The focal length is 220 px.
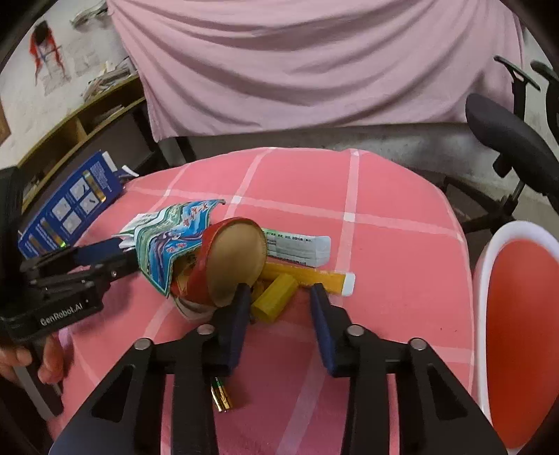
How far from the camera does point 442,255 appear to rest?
12.4 cm

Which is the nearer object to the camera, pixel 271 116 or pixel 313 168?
pixel 313 168

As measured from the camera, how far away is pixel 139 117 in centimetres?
101.7

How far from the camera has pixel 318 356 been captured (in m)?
0.096

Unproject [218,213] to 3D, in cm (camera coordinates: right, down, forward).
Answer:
(-5.5, -1.9, 19.3)

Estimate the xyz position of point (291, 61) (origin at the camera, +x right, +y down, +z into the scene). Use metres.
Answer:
(0.056, -0.664, 0.634)

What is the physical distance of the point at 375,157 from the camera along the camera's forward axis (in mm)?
204

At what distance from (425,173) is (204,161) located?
104.1 centimetres

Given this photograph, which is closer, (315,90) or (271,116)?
(315,90)

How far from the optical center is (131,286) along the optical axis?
144 millimetres

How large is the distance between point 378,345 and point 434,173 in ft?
3.736

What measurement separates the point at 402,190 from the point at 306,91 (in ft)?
2.486

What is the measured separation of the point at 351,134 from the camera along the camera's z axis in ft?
2.901

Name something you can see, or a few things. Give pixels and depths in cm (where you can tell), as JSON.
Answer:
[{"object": "long yellow box", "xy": [314, 278], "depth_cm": 12.7}, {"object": "white-rimmed red bin", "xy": [520, 336]}, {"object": "yellow block", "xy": [276, 297], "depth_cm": 11.5}, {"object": "green battery", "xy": [220, 398], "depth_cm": 8.3}, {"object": "tipped red cup", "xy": [232, 263], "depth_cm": 10.9}, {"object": "white medicine box", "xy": [300, 245], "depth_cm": 13.5}]

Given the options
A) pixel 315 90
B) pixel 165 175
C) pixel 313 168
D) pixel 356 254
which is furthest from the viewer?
pixel 315 90

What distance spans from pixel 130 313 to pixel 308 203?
0.558 feet

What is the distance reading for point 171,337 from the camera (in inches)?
4.43

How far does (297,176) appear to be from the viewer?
0.675 ft
